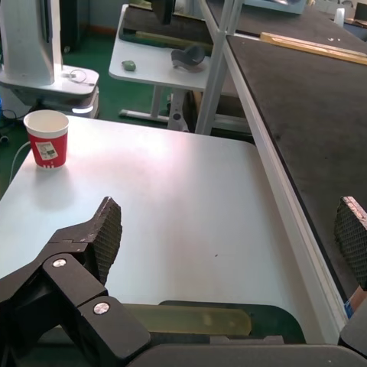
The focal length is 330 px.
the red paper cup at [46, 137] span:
0.12 metres
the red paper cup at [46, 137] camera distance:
0.66 metres
